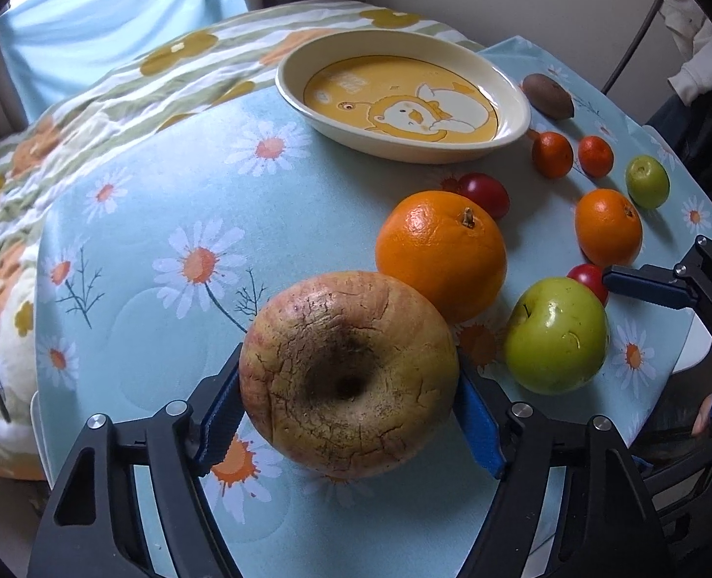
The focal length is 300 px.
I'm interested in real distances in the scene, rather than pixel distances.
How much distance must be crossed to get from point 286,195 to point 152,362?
0.124m

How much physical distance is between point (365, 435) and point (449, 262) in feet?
0.219

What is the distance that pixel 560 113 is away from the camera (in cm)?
21.3

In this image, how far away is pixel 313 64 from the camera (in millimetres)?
209

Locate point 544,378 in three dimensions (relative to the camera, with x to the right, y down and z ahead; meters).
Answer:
(0.078, 0.038, 0.103)

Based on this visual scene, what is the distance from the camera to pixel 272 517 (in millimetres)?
106

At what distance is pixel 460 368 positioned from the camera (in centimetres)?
9.7

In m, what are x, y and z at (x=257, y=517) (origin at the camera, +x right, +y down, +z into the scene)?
(-0.045, 0.108, 0.105)

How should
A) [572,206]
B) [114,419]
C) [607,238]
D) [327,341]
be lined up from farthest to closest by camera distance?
[572,206]
[607,238]
[114,419]
[327,341]

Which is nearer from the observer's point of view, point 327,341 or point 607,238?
point 327,341

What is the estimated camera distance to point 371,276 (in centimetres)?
9.1

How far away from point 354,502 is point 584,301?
0.132 metres

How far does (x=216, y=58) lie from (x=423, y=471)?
0.917m

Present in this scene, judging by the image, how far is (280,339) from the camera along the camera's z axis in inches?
3.15

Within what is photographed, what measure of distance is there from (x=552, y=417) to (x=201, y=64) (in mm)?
929

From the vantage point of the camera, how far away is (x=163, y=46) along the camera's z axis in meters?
0.599

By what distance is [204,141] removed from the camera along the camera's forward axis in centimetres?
19.2

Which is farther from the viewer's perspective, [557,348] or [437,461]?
[437,461]

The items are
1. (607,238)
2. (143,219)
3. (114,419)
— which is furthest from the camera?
(143,219)

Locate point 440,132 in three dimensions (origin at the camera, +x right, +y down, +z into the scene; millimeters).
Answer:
(63, -113, 193)

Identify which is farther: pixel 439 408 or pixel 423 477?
pixel 423 477

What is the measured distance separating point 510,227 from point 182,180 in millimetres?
223

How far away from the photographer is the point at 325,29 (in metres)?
0.626
